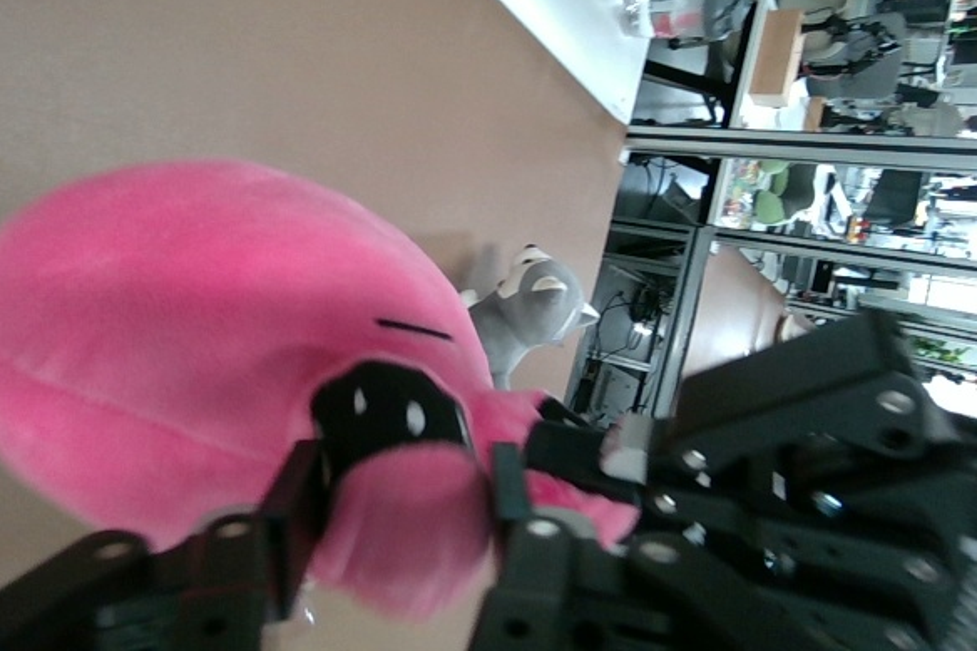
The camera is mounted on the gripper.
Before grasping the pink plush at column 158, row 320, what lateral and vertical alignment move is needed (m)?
Left by 0.067 m, up by 0.044 m

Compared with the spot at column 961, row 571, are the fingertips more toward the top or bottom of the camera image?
Top

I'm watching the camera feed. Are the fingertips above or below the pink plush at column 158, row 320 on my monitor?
Below

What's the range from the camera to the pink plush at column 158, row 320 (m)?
0.173 m

